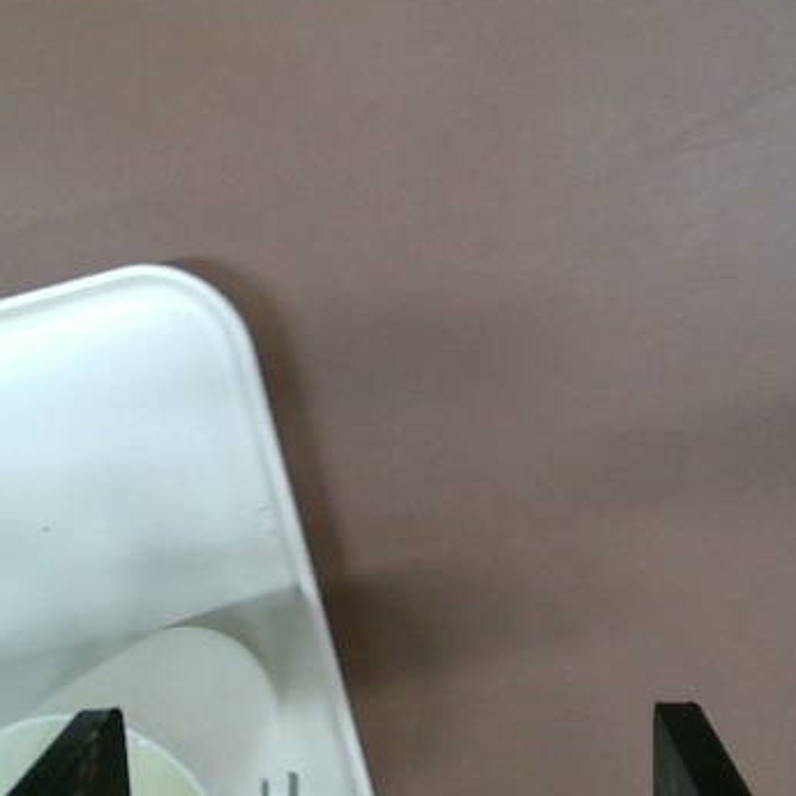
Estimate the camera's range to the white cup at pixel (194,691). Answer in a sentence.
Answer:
I'd say 25.4 cm.
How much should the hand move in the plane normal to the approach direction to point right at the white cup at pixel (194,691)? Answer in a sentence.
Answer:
It's 6.1 cm left and 3.5 cm down in the gripper's frame.
